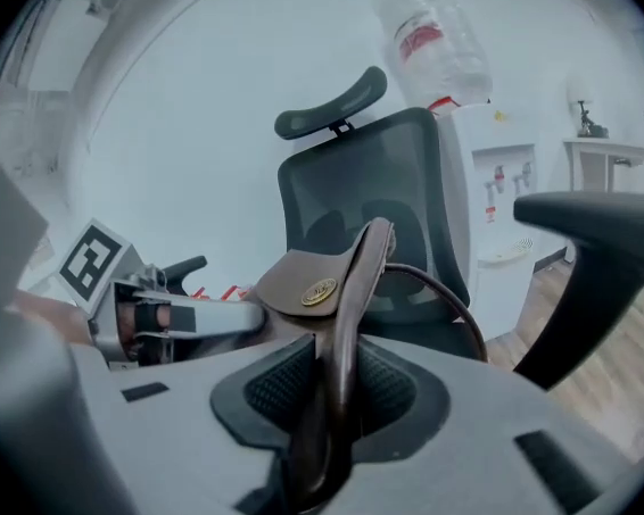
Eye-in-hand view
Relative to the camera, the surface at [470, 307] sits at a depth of 44.5 centimetres.
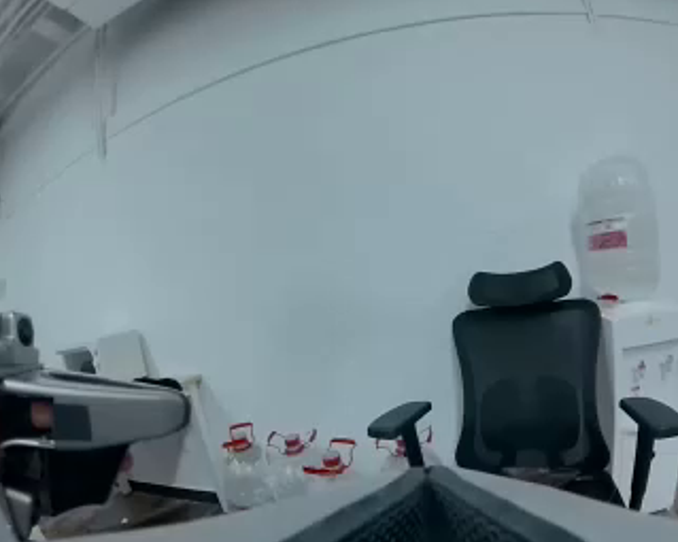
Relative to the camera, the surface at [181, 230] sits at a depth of 155.9 centimetres.
